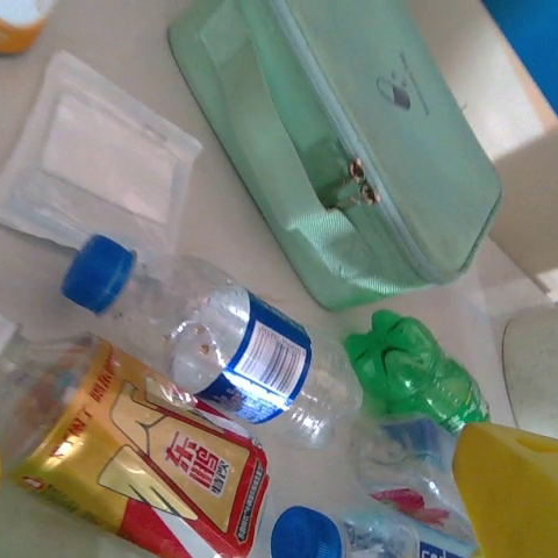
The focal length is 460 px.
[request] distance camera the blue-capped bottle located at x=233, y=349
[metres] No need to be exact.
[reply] Estimated at 0.19 meters.
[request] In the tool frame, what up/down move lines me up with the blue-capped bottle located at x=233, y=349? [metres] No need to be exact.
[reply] It's 0.04 meters down in the gripper's frame.
